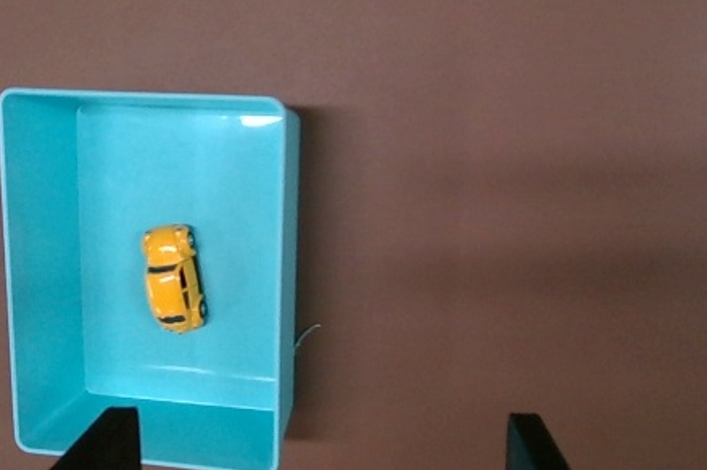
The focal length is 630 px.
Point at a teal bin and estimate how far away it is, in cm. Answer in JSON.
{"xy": [99, 166], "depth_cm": 62.1}
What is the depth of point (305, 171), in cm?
59.8
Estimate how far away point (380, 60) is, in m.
0.577
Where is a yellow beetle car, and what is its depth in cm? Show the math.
Position in the image: (177, 306)
Opposite edges: (162, 225), (183, 331)
Span in the image = √((183 − 162)² + (331 − 225)²) = 108 px
Actual span ≈ 10.5 cm
Depth = focal length × actual span ÷ span in the image = 630 × 10.5 ÷ 108 = 61.2 cm
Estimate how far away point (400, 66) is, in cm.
57.6
